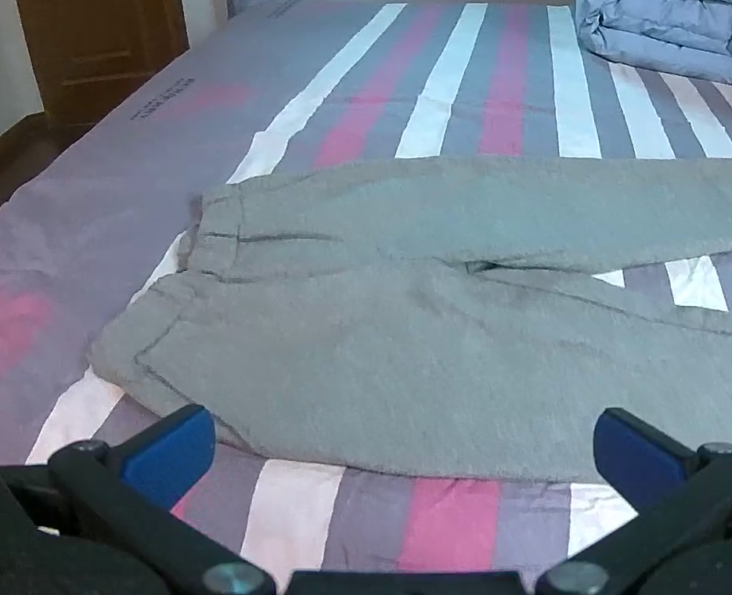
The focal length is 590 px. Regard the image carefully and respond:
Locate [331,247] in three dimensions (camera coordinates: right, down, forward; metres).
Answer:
(-0.033, -0.047, 0.556)

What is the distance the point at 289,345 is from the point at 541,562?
0.246 meters

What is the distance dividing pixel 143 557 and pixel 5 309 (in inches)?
22.94

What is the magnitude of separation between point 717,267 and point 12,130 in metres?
2.611

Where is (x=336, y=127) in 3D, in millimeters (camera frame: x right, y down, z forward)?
(-42, -229, 764)

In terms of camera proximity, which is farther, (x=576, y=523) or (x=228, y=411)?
(x=228, y=411)

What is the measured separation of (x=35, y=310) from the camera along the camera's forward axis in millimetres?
528

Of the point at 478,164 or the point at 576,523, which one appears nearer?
the point at 576,523

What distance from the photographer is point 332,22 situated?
1188 mm

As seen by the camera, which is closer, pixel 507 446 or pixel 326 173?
pixel 507 446

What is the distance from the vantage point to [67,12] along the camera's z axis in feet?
6.004

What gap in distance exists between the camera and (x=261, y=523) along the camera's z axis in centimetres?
35.1

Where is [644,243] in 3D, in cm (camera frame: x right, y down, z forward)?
(27.3, -5.2, 52.6)

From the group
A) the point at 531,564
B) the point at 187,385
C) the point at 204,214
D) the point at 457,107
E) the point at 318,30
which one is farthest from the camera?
the point at 318,30

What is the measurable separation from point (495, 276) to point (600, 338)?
10.7 centimetres

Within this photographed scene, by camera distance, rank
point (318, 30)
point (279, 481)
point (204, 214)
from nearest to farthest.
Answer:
point (279, 481)
point (204, 214)
point (318, 30)

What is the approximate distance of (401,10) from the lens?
48.93 inches

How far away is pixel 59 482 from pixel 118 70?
7.428 ft

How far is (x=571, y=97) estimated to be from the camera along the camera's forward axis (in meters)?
0.785

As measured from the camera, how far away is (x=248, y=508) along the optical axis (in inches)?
14.15

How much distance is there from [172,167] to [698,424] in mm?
663

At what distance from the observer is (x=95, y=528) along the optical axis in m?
0.079

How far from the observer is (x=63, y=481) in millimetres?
84
